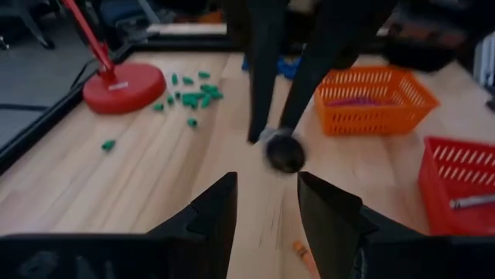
(1) Give me the range from the camera to the orange crayon @ column 304, row 256. Measure in centimetres.
Solution: About 24.2 cm
(2) For alignment with the orange crayon @ column 304, row 256, how much vertical motion in the tool frame does the gripper need? Measure in centimetres.
Solution: Down by 13.1 cm
(3) How much do the fingers need to go left or right to get in line with the orange crayon @ column 304, row 256? Measure in centimetres.
Solution: Right by 4.3 cm
